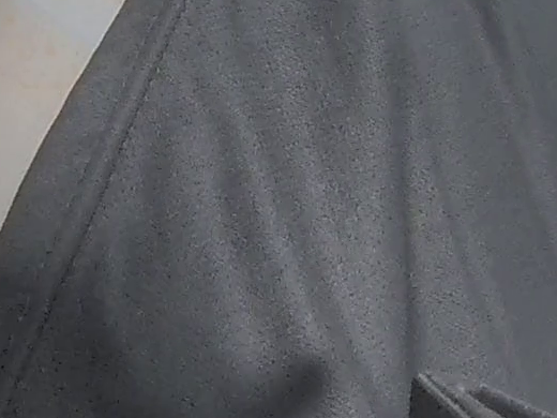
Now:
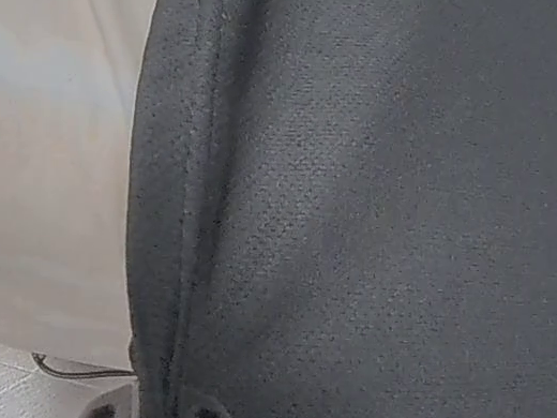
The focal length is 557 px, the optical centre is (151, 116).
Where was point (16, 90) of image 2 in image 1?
out of view
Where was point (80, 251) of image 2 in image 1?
out of view
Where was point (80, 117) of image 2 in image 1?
out of view
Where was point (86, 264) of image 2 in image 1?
out of view
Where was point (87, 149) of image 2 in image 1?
out of view
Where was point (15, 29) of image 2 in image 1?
out of view
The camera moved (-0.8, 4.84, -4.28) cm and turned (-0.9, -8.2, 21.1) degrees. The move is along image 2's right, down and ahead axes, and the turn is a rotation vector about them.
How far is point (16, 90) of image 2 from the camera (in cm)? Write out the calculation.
In image 1: out of view, so can't triangulate
Estimated depth ~ 14.8 cm
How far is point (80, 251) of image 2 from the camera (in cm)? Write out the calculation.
In image 1: out of view, so can't triangulate
Estimated depth ~ 16.1 cm
